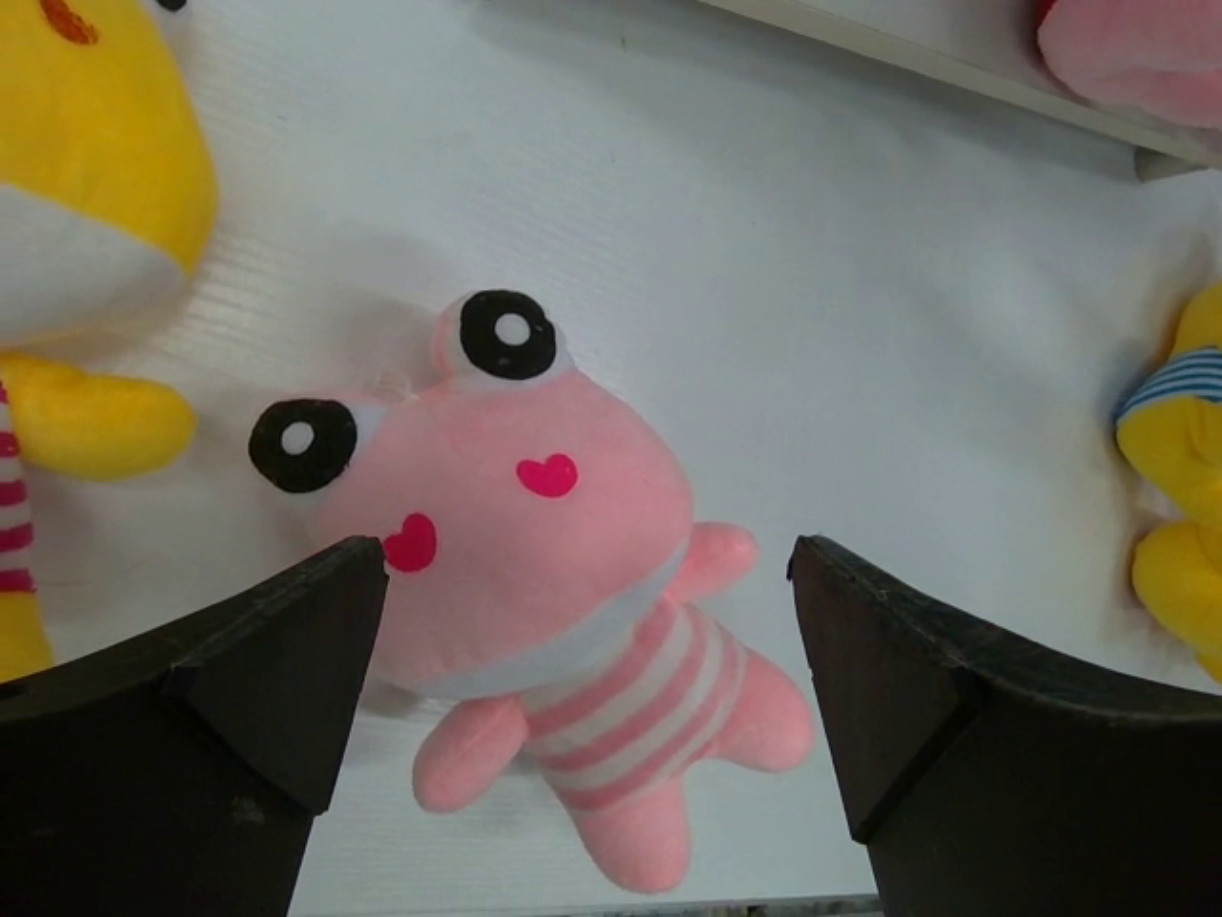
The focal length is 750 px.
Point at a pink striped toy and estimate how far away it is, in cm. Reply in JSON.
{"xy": [527, 507], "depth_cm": 19.5}
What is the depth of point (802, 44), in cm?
33.1
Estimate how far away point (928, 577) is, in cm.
40.9
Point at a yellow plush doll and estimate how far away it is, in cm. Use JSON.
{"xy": [107, 182], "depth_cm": 15.4}
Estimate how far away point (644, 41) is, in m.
0.290
